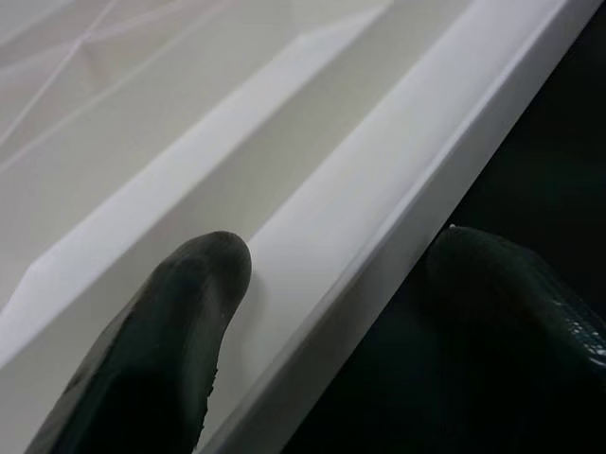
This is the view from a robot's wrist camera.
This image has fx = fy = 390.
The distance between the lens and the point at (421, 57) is 171 mm.
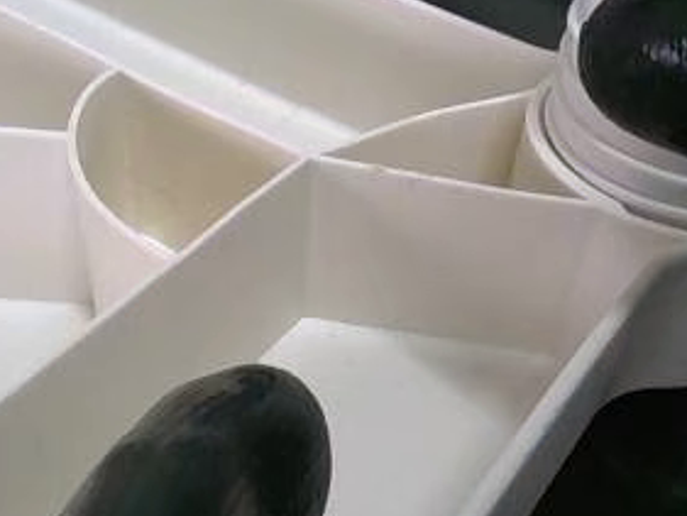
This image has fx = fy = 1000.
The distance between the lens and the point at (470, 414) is 153 mm.
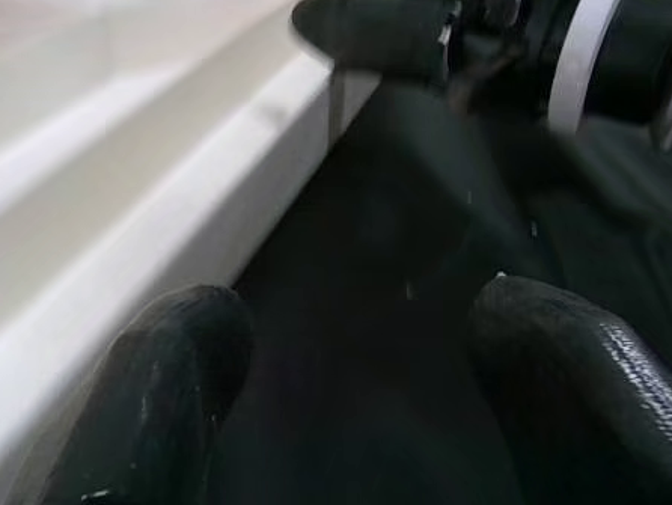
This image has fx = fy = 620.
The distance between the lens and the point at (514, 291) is 90 mm.
